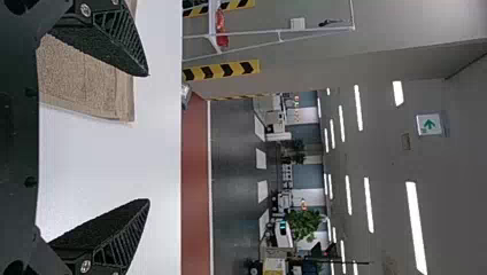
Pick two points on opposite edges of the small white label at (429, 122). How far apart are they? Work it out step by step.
Real size ~ 21.5 cm
Opposite edges: (429, 115), (430, 134)
Size in pixels = sqrt((430 - 429)**2 + (134 - 115)**2) = 19 px
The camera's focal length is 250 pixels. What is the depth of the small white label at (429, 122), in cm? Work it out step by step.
Distance from the camera = focal length * real size / size in pixels = 250 * 21.5 / 19 = 282.9 cm
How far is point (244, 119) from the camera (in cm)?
556.5
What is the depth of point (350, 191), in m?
7.911
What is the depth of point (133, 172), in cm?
42.7
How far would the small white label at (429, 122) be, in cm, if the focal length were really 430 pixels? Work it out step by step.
Distance from the camera = focal length * real size / size in pixels = 430 * 21.5 / 19 = 486.6 cm
